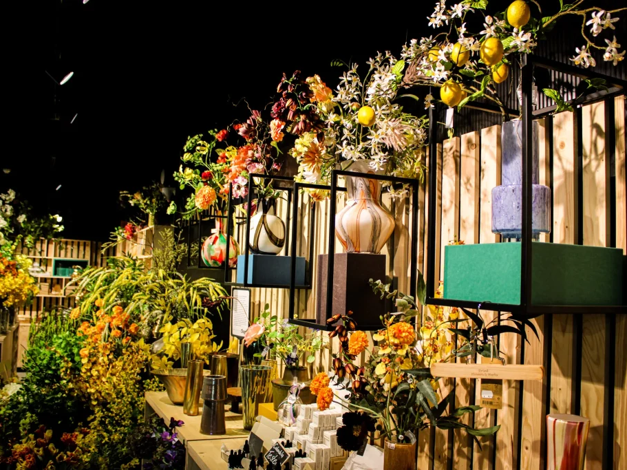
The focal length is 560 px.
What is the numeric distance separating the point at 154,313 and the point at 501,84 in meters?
2.61

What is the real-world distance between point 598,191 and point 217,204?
9.00ft

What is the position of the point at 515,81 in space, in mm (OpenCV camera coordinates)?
(593, -450, 1649)

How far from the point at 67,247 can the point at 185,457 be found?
38.4ft

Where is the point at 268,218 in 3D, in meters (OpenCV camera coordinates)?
(-0.20, -0.07, 2.51)

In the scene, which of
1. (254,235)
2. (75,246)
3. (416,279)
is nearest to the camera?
(416,279)

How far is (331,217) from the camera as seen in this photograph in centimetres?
180

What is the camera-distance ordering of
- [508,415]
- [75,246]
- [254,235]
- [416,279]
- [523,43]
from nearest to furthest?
[523,43]
[508,415]
[416,279]
[254,235]
[75,246]

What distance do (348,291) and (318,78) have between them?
0.75m

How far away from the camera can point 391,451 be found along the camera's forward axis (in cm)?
161

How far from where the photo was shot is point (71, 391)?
3.57 m

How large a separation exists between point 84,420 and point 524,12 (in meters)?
3.56

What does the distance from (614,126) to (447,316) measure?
0.71 m

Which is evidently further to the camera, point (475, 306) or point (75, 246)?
point (75, 246)

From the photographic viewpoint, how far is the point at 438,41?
6.20ft

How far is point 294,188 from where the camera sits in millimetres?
2059

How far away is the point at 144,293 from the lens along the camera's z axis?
12.6ft

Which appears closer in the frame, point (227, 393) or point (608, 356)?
point (608, 356)

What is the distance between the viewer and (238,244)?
343 centimetres

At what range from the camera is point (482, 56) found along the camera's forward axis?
1.26 m

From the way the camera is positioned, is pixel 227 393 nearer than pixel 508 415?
No

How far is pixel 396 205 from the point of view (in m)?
2.10

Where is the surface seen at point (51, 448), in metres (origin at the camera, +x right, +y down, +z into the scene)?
(-1.22, 0.99, 2.62)
